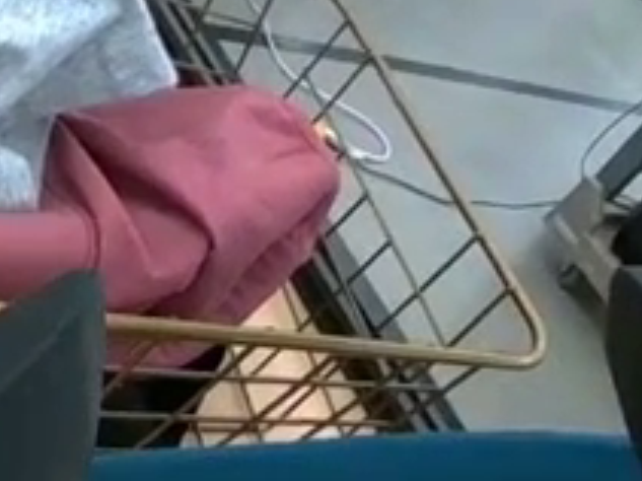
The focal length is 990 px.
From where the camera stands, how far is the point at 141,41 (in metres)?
0.311

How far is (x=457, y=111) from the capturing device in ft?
9.613

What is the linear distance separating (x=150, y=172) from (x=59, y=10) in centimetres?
5.8

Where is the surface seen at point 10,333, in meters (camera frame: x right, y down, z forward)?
(-0.028, 0.008, 0.087)

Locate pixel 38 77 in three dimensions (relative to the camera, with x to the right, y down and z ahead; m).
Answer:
(-0.086, -0.049, 0.289)

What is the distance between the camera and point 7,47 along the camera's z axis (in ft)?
0.907

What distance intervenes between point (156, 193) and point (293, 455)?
4.52 inches

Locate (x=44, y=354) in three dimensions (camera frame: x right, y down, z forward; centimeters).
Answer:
(-2.4, 1.0, 8.4)

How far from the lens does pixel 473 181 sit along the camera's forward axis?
265.3 centimetres

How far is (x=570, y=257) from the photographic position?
102.09 inches

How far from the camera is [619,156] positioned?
9.018ft

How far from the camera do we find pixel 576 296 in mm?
2486

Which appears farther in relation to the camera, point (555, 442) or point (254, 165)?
point (254, 165)

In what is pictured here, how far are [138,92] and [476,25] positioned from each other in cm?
334.4

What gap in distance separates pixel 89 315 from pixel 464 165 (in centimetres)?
263.3

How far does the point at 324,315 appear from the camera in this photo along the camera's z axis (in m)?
0.464

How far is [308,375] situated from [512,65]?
124.68 inches

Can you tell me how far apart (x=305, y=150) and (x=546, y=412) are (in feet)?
5.931

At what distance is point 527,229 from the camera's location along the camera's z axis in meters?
2.621
